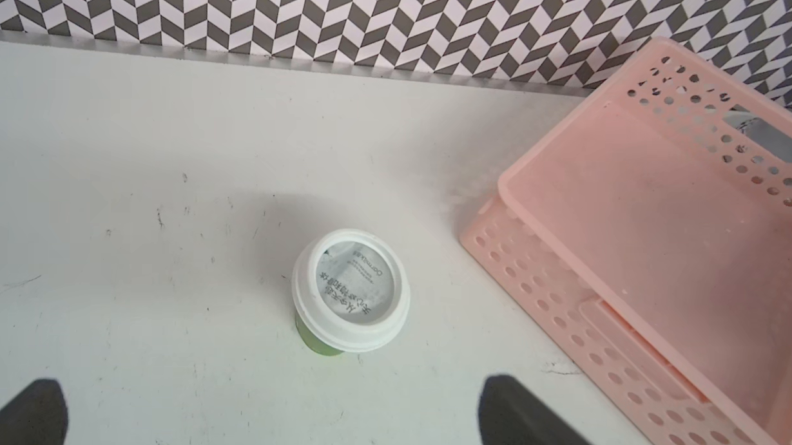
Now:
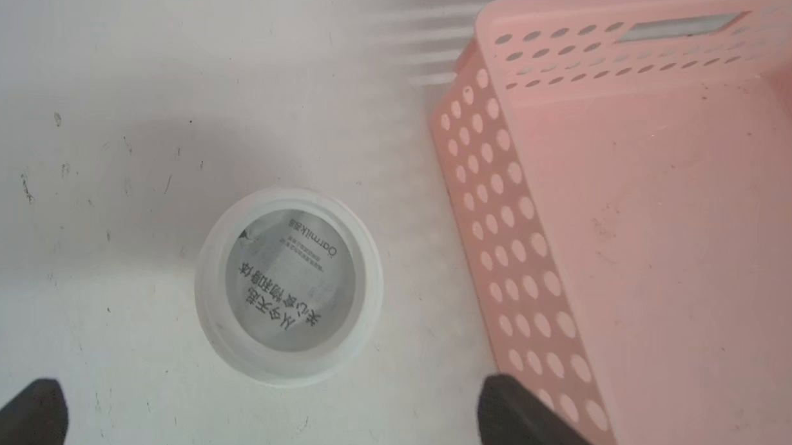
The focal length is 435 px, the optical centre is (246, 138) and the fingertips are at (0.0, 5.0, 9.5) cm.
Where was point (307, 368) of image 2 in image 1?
[361, 335]
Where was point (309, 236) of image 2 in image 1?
[365, 262]
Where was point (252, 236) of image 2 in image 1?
[330, 256]
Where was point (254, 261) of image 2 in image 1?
[329, 272]
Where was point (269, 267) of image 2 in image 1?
[339, 275]
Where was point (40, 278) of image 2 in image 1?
[163, 279]
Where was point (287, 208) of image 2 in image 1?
[354, 241]
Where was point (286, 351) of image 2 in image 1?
[350, 322]
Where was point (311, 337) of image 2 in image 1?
[364, 319]
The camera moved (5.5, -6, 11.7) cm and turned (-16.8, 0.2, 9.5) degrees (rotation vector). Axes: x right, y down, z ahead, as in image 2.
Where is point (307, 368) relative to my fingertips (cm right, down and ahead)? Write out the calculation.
Match in image 1: (361, 335)
Lens distortion: small
With the camera's turn undone = (361, 335) rotated by (16.8, -0.2, -9.5) degrees = (369, 177)
Shift in y = 177 - 368 = -191 px
Pixels from centre = 177 - 138 = 39 px
Depth = (focal length * move down - pixels from centre * move ahead) / shift = (435 * (-6) - 39 * 11.7) / (-191) = (-2610 - 456.3) / (-191) = -3066.3 / (-191) = 16.1 cm
Right of the camera: about 2.2 cm
Down from the camera: about 8.0 cm
Offset = (right, down, depth) - fingertips = (2.2, 8.0, 16.1) - (0.0, 5.0, 9.5) = (2.2, 3.0, 6.6) cm
Between the fingers? no
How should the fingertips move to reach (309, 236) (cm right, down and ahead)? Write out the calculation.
Match in image 1: (365, 262)
Lens distortion: small
With the camera's turn undone = (365, 262) rotated by (16.8, -0.2, -9.5) degrees = (367, 111)
Shift in y = 111 - 236 = -125 px
Pixels from centre = 111 - 138 = -27 px
Depth = (focal length * move down - pixels from centre * move ahead) / shift = (435 * (-6) - (-27) * 11.7) / (-125) = (-2610 - (-315.9)) / (-125) = -2294.1 / (-125) = 18.4 cm
Right of the camera: about 2.6 cm
Down from the camera: about 3.9 cm
Offset = (right, down, depth) - fingertips = (2.6, 3.9, 18.4) - (0.0, 5.0, 9.5) = (2.6, -1.1, 8.9) cm
Between the fingers? no
